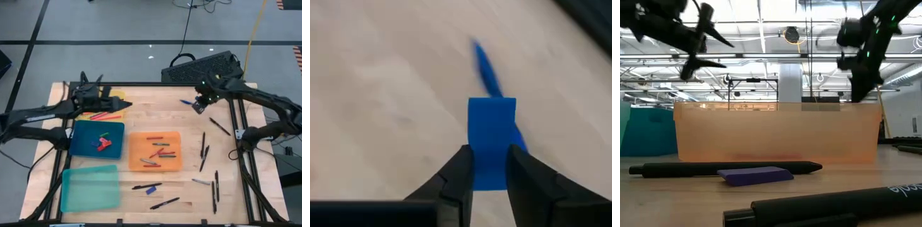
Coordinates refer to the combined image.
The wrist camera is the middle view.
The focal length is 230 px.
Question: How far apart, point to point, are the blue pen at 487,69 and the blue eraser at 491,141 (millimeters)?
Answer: I get 146 millimeters.

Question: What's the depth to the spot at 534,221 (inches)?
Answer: Around 2.7 inches.

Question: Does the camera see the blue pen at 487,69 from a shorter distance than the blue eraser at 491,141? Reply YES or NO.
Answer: NO

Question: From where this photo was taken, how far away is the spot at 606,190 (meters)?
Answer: It's 0.223 meters away.

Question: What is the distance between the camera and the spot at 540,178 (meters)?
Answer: Roughly 0.070 meters.

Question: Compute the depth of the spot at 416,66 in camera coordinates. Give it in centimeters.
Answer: About 23.4 centimeters from the camera.

